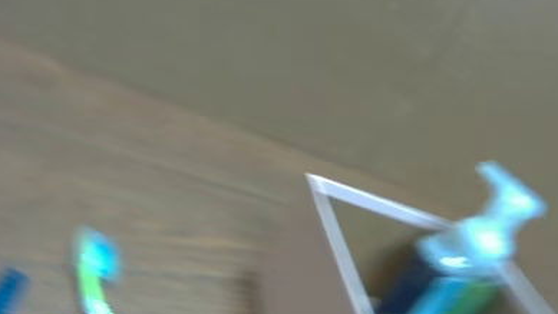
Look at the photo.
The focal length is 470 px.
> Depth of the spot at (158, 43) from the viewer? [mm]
560 mm
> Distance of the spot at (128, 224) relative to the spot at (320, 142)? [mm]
361 mm
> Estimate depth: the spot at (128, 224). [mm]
367 mm
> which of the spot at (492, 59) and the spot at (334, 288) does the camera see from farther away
The spot at (492, 59)
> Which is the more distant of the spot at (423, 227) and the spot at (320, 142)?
The spot at (320, 142)
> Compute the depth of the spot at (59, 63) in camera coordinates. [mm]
541 mm
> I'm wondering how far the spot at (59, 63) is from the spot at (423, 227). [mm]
433 mm
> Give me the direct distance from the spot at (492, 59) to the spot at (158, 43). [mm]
447 mm
